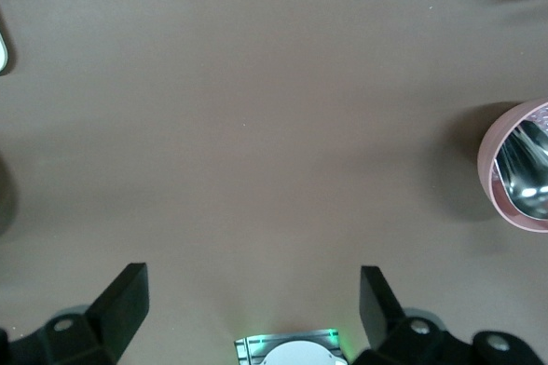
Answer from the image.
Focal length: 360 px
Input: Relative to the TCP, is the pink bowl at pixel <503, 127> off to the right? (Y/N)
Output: Y
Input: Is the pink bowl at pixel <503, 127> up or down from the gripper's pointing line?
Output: up
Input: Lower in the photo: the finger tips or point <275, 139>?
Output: the finger tips
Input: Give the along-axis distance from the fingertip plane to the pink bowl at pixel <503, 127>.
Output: 316 mm
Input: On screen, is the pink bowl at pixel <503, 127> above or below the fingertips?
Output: above
